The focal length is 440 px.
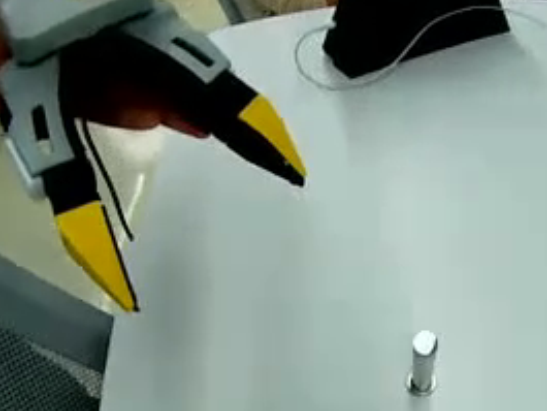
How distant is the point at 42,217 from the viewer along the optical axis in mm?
1818

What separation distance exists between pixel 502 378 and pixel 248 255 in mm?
192

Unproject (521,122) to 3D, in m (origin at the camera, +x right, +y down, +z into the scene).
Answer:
(0.217, -0.083, 0.342)

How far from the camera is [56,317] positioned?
282mm

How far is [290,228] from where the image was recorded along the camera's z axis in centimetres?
32.2

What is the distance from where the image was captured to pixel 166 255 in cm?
33.7

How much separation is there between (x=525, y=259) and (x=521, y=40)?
0.334 metres

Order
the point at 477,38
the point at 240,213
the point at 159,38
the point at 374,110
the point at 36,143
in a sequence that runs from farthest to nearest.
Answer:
the point at 477,38, the point at 374,110, the point at 240,213, the point at 159,38, the point at 36,143

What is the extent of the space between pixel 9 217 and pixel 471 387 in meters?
2.254

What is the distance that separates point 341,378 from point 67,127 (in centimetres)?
19.8

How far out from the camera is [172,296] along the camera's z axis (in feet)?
1.011

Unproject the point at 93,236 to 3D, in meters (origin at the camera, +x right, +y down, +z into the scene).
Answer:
(-0.073, 0.010, 0.165)

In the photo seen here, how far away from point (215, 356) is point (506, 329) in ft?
0.604

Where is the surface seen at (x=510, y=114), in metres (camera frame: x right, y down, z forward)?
(0.212, -0.092, 0.352)

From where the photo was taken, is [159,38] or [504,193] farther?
[504,193]

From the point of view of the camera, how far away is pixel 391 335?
9.60 inches

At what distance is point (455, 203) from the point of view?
0.979 ft

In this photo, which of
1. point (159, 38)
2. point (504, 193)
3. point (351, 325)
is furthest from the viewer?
point (504, 193)

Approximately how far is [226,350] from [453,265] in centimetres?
15.9

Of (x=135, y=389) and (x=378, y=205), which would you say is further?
(x=378, y=205)

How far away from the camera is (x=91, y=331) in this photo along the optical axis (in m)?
0.300

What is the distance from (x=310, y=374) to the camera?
0.241 meters
